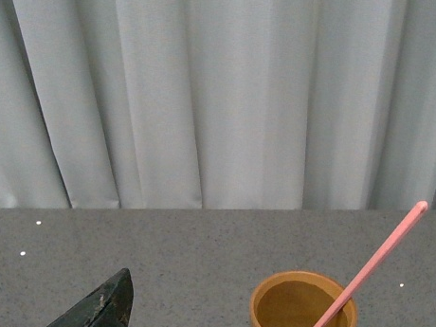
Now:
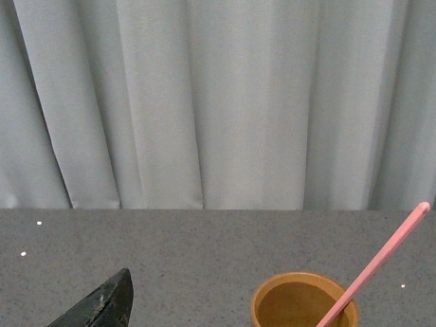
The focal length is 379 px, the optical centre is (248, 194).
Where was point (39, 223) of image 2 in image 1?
[38, 222]
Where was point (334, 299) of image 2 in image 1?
[332, 298]
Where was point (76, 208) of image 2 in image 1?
[75, 207]
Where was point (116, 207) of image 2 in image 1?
[115, 206]
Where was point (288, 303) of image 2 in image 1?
[287, 302]
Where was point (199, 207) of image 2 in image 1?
[198, 206]
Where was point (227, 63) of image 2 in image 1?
[226, 62]
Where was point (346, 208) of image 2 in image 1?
[345, 208]
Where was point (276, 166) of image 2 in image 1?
[275, 165]
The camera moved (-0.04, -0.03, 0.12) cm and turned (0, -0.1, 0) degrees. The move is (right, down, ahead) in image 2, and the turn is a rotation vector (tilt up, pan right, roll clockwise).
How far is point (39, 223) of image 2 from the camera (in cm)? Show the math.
Match in image 1: (38, 222)
Lens distortion: small
Corrected for the turn = (38, 222) rotated by (0, 0.1, 0) degrees = (39, 222)
Shift in y = 222 − 223 = -1 px, too small to triangulate
Depth ≈ 59.7 cm
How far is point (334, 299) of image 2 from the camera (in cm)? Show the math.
Match in image 1: (332, 298)
Lens distortion: small
Corrected for the turn = (332, 298) rotated by (0, 0.1, 0) degrees = (333, 298)
Shift in x = 333 − 334 = -1 px, too small to triangulate
Depth ≈ 30.8 cm
